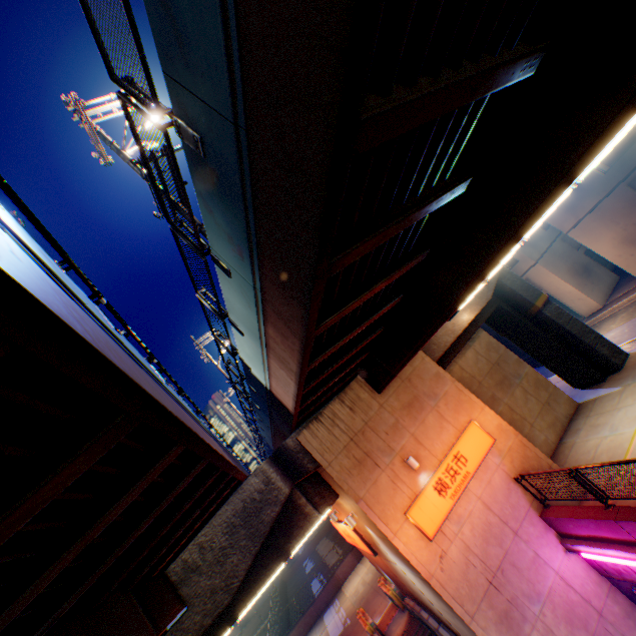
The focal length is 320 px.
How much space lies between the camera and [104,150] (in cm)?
954

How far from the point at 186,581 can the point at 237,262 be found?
33.7ft

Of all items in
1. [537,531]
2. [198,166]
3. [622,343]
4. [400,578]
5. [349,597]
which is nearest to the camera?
[198,166]

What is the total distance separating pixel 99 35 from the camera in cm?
389

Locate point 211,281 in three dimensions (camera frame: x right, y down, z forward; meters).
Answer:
(-2.28, -0.77, 6.89)

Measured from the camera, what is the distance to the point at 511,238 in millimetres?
5458

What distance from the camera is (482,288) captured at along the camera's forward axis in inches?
659

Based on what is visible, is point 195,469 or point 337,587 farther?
point 337,587

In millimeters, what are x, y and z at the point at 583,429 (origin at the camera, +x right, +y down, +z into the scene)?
(12186, 5114, 14729)

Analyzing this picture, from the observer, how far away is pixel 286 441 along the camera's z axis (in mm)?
12035

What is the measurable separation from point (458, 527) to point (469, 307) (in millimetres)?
9603

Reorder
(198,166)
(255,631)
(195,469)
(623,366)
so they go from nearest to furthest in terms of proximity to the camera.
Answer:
(198,166) < (195,469) < (623,366) < (255,631)

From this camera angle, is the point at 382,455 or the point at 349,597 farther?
the point at 349,597

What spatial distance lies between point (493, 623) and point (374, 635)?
716 cm

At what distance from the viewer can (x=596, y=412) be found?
48.9 ft

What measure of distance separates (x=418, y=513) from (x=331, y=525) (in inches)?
1738

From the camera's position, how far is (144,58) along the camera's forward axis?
344 cm

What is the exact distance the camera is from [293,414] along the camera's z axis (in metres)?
9.98

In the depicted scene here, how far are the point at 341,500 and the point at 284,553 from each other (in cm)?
291

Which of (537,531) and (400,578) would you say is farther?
(400,578)

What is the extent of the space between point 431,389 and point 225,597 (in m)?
9.95

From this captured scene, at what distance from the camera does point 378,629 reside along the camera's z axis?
15.1m

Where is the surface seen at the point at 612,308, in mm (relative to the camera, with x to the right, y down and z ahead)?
(21328, -640, 23257)
